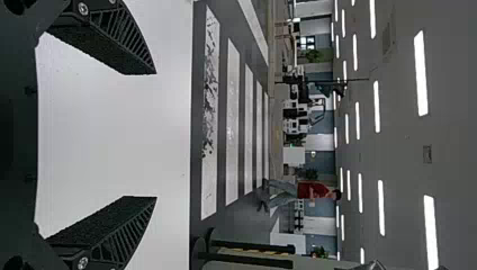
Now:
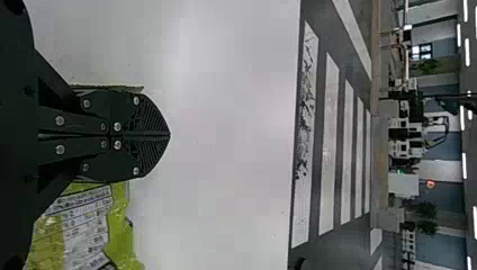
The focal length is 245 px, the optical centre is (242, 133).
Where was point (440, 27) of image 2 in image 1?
[320, 23]
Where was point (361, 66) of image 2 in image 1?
[259, 52]
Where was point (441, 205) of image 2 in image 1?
[321, 169]
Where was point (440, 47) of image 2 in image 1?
[320, 40]
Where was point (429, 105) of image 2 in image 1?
[312, 88]
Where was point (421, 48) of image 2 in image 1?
[307, 40]
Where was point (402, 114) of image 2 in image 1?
[292, 96]
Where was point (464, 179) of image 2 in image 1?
[335, 148]
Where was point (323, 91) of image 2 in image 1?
[225, 75]
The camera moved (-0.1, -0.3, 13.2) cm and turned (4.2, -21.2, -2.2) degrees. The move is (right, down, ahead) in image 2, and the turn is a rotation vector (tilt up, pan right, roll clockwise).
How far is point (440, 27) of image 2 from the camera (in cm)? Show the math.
Same point in image 1: (320, 23)
Lens distortion: small
Without the rotation = (320, 23) rotated by (-4.2, 21.2, 2.2) degrees = (439, 28)
Shift in x = 439 - 440 = -1 px, too small to triangulate
Estimated depth ~ 1189.0 cm
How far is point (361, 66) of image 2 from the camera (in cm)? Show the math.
Same point in image 1: (259, 52)
Lens distortion: small
Without the rotation = (259, 52) rotated by (-4.2, 21.2, 2.2) degrees = (359, 67)
Shift in x = 359 - 361 = -2 px, too small to triangulate
Estimated depth ~ 497.9 cm
